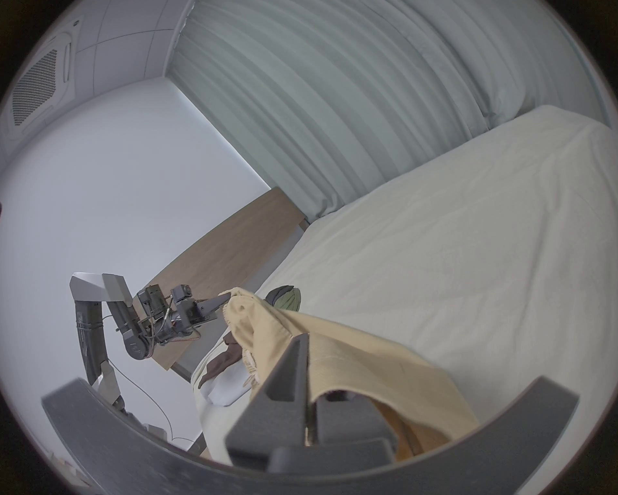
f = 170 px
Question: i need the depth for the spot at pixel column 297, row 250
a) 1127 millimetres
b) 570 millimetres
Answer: a) 1127 millimetres

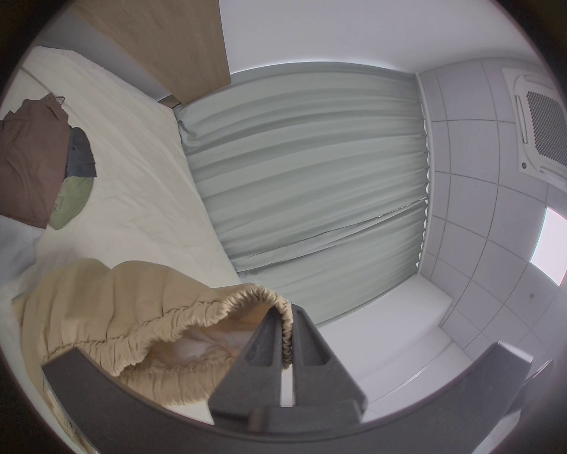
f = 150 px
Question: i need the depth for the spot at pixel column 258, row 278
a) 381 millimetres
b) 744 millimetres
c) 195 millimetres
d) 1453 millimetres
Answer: d) 1453 millimetres

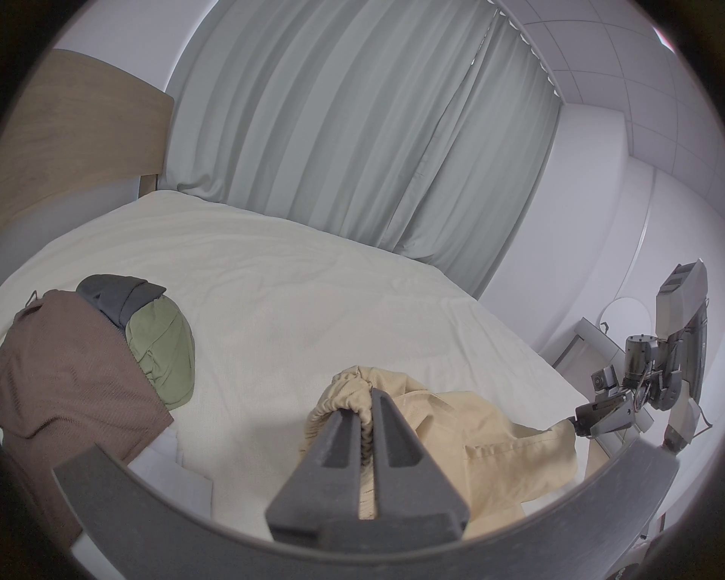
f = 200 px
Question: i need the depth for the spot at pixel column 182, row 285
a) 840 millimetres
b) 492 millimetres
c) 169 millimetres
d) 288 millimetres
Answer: d) 288 millimetres

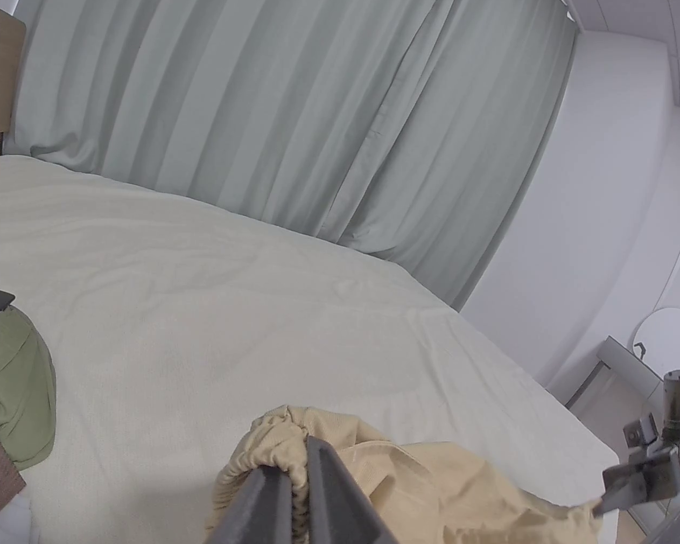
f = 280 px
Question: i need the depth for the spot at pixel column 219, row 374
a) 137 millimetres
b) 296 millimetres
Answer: b) 296 millimetres

